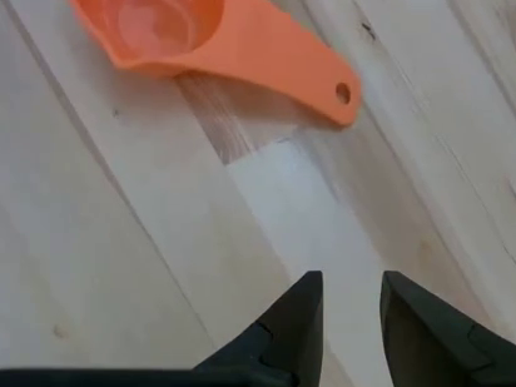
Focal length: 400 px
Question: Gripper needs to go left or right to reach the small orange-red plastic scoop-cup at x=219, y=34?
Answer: left

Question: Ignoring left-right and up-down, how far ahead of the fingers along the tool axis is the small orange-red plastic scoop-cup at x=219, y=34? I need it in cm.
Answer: approximately 8.5 cm

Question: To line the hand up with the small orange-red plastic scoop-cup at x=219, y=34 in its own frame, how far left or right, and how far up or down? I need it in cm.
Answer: 5.0 cm to the left, 6.9 cm up

